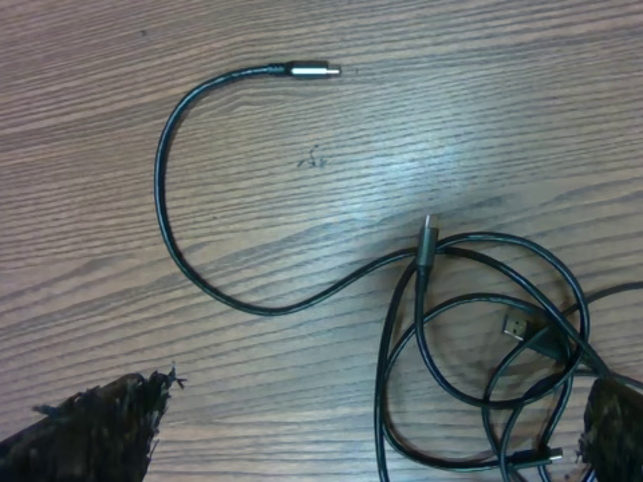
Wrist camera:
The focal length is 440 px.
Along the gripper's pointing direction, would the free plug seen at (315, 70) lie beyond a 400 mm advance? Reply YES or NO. NO
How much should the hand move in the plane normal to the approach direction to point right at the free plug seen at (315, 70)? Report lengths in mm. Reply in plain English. Shift 39 mm to the left and 55 mm up.
